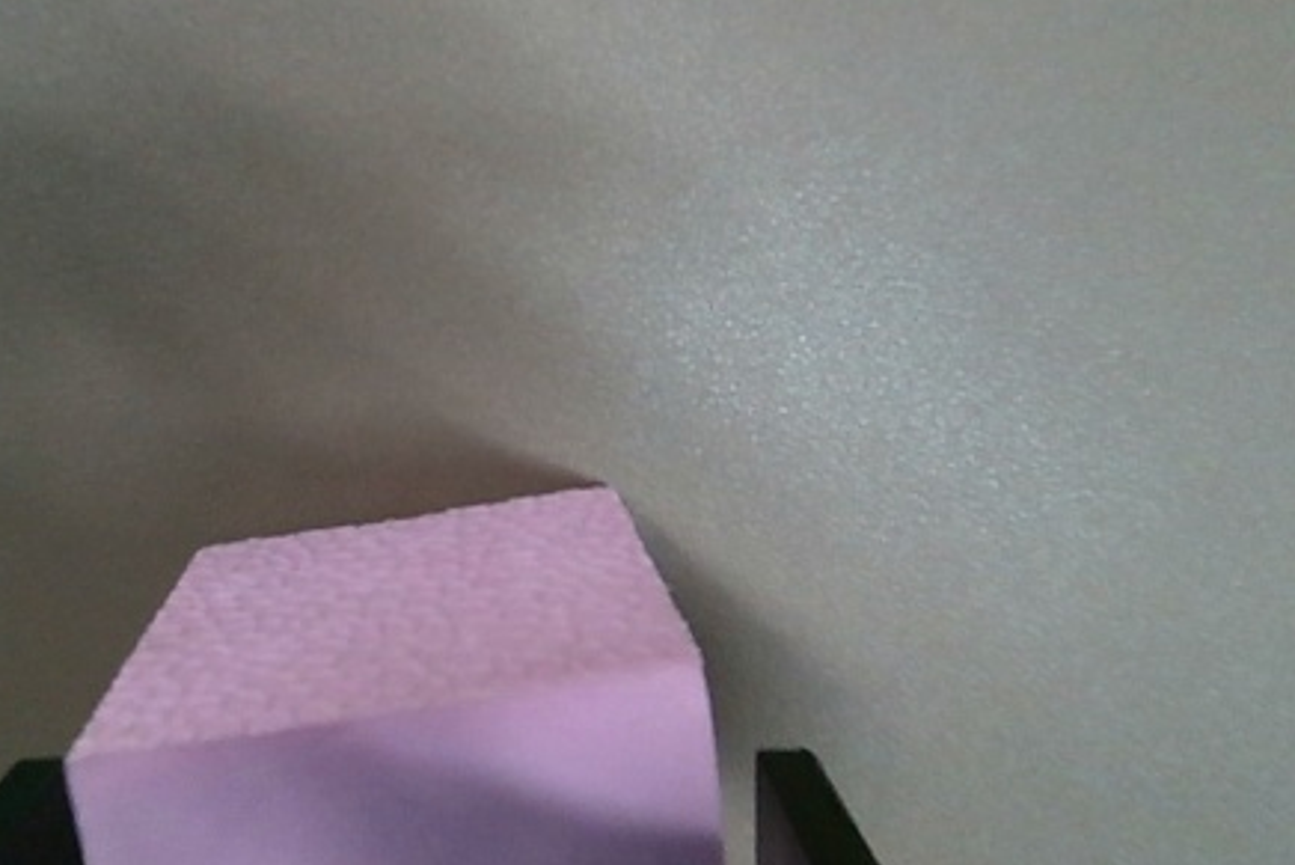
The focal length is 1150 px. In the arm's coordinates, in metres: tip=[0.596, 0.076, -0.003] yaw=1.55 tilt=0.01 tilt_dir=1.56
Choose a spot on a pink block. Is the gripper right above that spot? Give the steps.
Pink block: at (402, 827)
Going straight down, the gripper lands at: (422, 766)
Error right in the image ~ 0.003 m
Error up in the image ~ 0.024 m, after correcting for the viewing angle (in raw pixels, the point is below the landing spot)
Image right, in the arm's axes = (cos(yaw), sin(yaw)) = (cos(1.55), sin(1.55)) = (0.021, 1.000)
Image up, in the arm's axes = (-sin(yaw), cos(yaw)) = (-1.000, 0.021)
Move = error right * image right + error up * image up = 0.003 * (0.021, 1.000) + 0.024 * (-1.000, 0.021) = (-0.024, 0.004) m
New position = tip + move = (0.596, 0.076) + (-0.024, 0.004) = (0.572, 0.080) m
Length of the move = sqrt((-0.024)**2 + 0.004**2) = 0.024 m
Lined up (within 0.02 m)? 0.024 >= 0.02, so no
